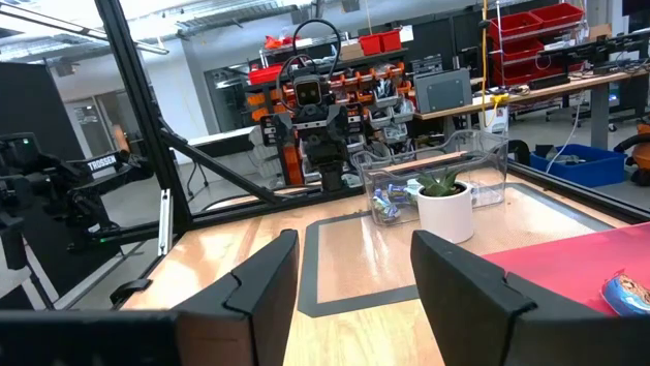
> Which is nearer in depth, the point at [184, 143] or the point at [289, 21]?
the point at [184, 143]
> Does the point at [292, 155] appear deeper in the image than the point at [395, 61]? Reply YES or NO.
YES
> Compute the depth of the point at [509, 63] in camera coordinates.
4.25 m.
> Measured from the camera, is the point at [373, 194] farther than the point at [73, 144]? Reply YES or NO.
NO
